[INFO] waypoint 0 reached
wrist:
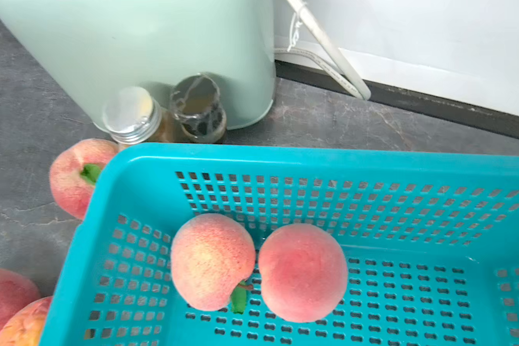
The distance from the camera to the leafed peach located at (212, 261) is 19.3 cm.
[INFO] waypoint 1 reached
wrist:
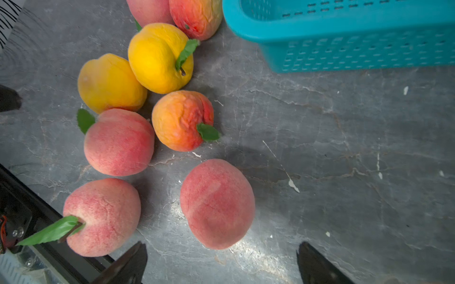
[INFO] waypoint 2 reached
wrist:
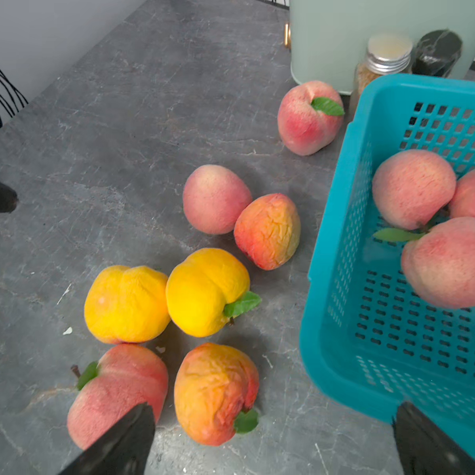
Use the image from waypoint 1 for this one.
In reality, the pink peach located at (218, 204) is 6.4 cm wide.
